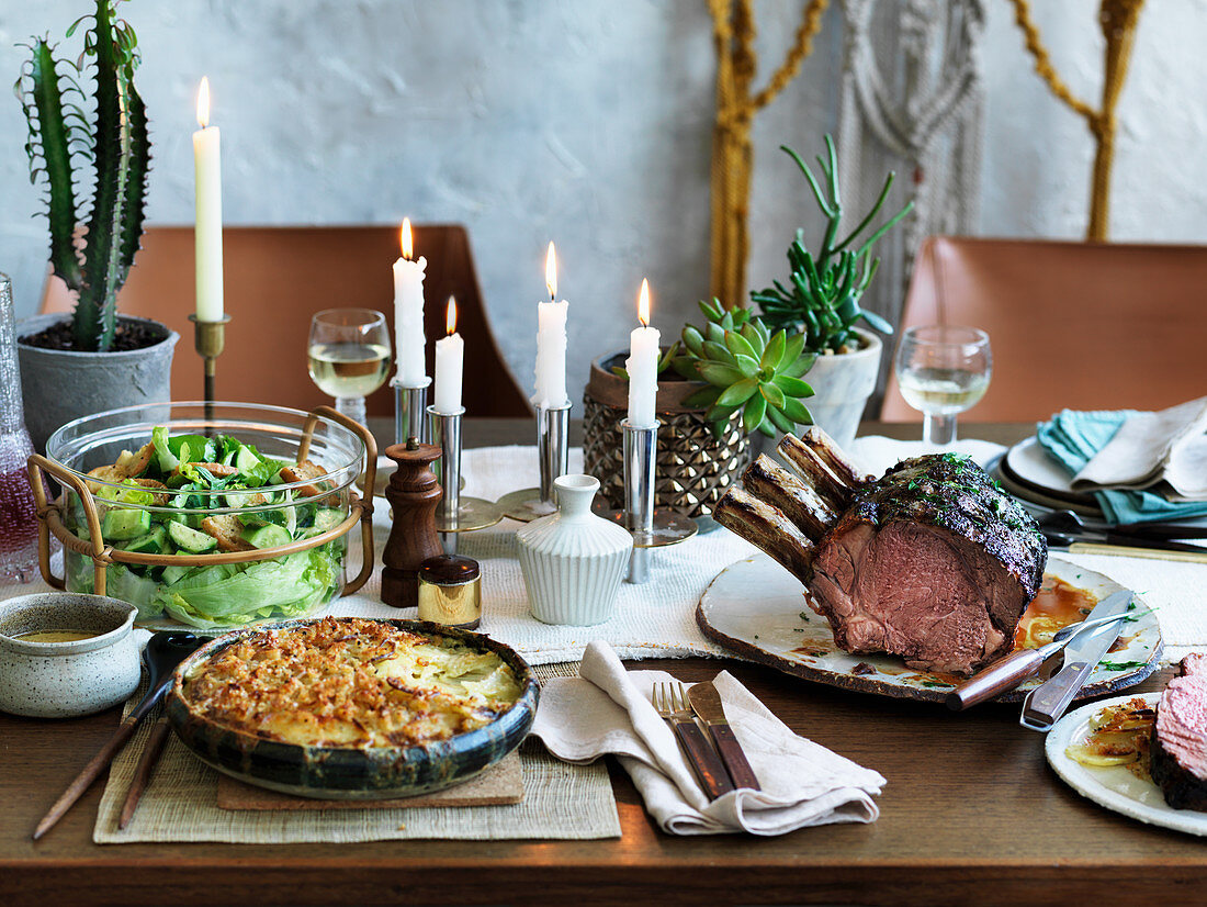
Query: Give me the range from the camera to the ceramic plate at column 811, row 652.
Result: 1.51 meters
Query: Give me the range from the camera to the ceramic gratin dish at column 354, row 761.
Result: 1.26 meters
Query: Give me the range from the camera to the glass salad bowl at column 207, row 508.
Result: 1.47 meters
